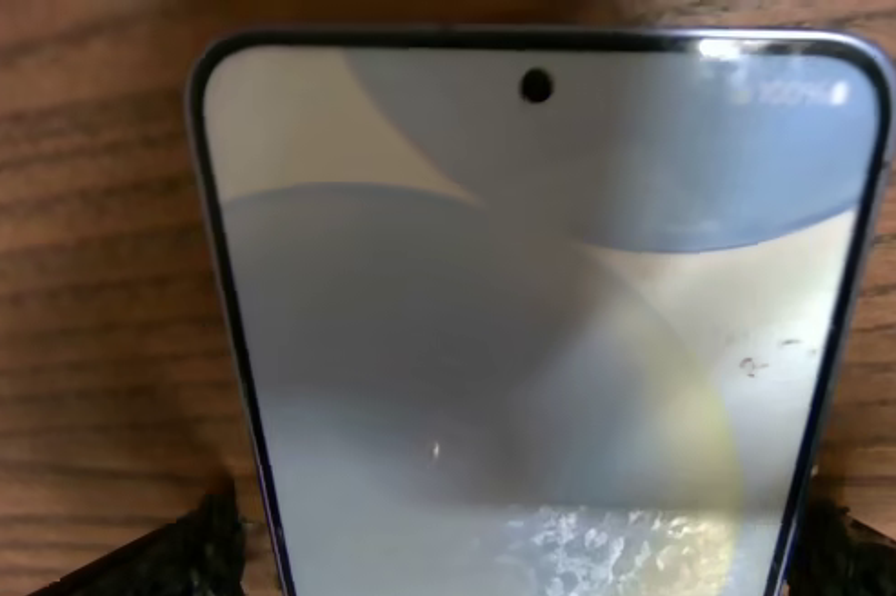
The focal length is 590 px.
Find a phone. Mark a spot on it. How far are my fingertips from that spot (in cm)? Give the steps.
Where the fingertips would meet: pixel (520, 537), depth ≈ 9.5 cm
Phone: pixel (538, 218), depth ≈ 7.0 cm
Ahead = object depth - fingertip depth = 7.0 - 9.5 = -2.5 cm
Right of the fingertips ≈ 0.2 cm
Down from the fingertips ≈ -4.7 cm
Total distance = √(ahead² + right² + down²) = √((-2.5)² + 0.2² + (-4.7)²) = 5.3 cm
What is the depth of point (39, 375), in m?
0.085
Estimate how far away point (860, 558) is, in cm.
8.1
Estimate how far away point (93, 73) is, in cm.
6.9
